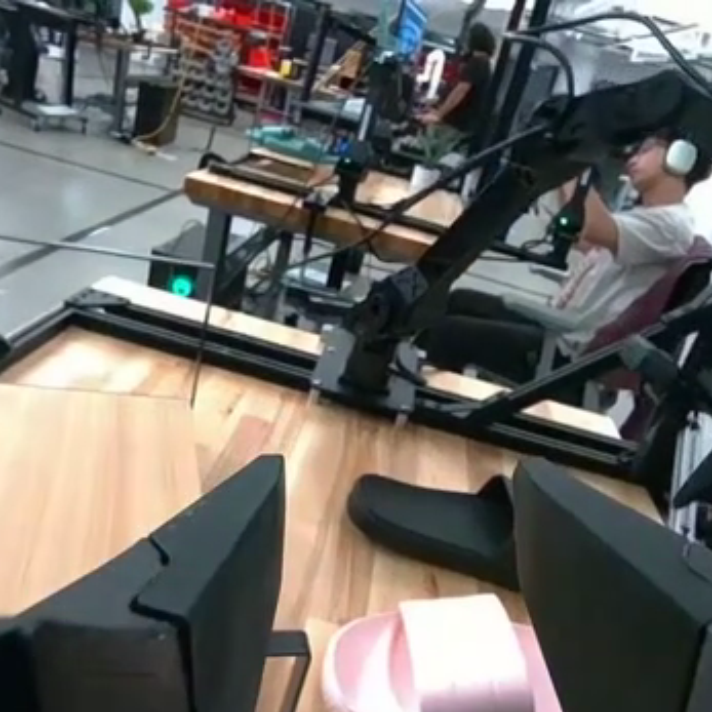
(1) Up or down, going by the wrist camera, to point the end effector at the strap at [475, 698]?
Solution: Down.
(2) right of the claw: the strap at [475, 698]? Answer yes or no.
Solution: Yes.
(3) how far from the pink slide are the gripper tips right now
Solution: About 13.8 inches.
